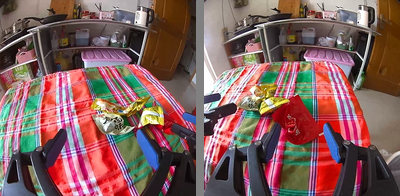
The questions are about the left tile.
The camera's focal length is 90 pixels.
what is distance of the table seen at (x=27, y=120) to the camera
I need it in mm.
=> 159 mm.
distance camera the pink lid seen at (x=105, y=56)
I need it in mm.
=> 905 mm.
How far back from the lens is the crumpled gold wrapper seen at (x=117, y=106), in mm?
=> 194 mm.
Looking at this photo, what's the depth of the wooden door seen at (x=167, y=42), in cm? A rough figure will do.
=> 79 cm.
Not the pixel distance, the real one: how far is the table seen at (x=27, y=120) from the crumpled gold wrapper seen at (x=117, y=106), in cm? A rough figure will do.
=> 21 cm.
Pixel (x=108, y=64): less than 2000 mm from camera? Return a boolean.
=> True
